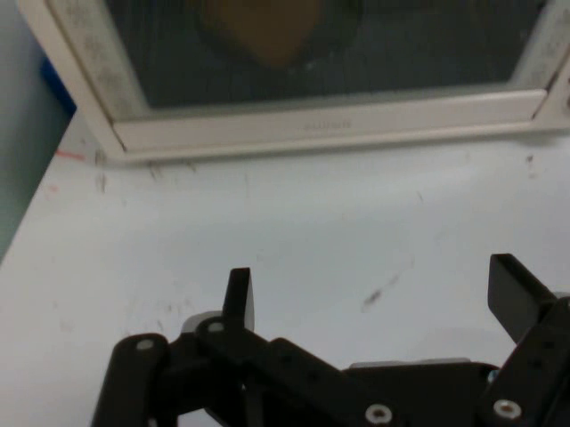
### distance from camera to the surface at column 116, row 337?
48.3 centimetres

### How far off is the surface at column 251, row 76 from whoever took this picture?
46.2 centimetres

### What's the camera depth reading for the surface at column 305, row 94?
48.5 centimetres

